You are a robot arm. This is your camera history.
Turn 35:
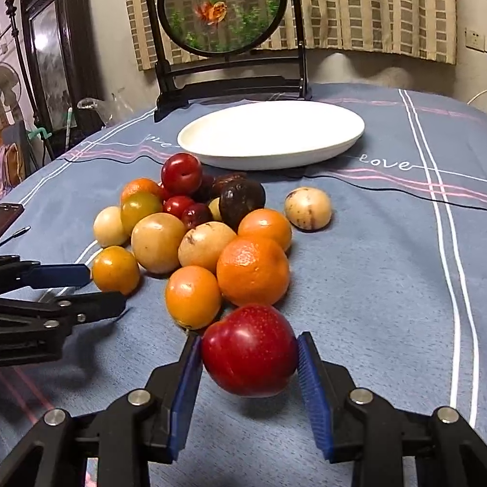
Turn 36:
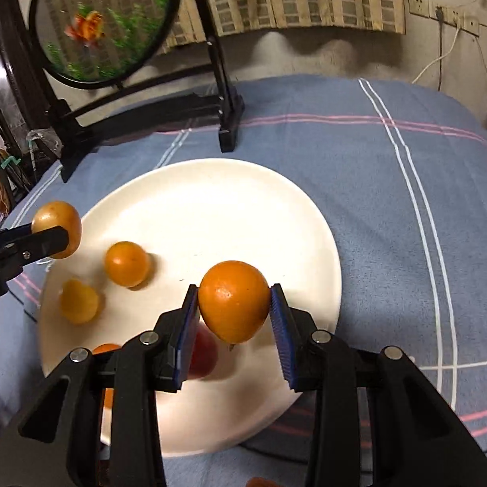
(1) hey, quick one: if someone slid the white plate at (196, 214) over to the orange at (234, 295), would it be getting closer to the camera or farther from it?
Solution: closer
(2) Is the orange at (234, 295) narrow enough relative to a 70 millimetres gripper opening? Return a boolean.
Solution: true
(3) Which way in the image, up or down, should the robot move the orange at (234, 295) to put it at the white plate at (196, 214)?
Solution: up
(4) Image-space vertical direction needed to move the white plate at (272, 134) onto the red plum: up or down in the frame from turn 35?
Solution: down
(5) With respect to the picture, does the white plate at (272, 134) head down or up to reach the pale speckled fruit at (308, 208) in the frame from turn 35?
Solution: down
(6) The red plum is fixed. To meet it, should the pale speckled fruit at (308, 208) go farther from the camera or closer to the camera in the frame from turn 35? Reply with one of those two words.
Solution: closer
